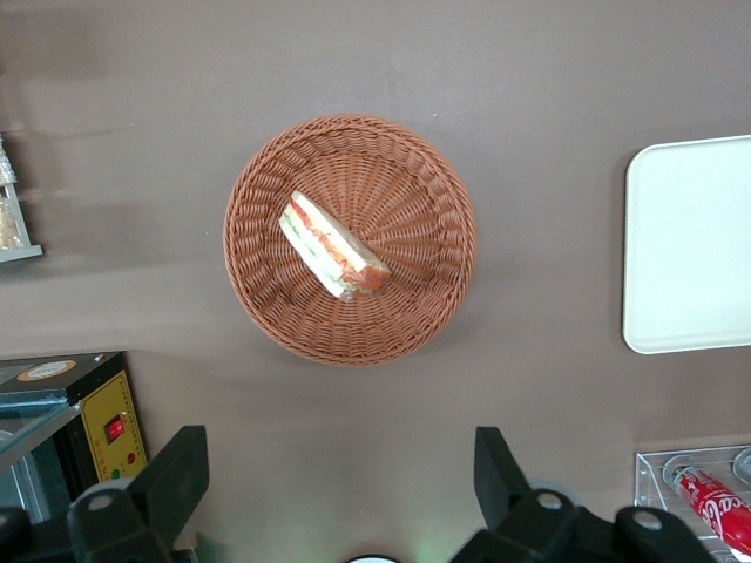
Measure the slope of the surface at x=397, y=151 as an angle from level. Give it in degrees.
About 64 deg

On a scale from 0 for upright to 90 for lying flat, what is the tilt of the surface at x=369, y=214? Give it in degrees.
About 87 deg

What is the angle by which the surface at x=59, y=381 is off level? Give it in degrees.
About 88 deg

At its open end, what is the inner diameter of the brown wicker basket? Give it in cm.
About 27.4 cm

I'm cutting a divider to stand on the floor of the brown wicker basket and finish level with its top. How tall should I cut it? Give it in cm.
About 4.4 cm

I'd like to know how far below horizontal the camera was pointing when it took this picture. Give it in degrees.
About 77 deg

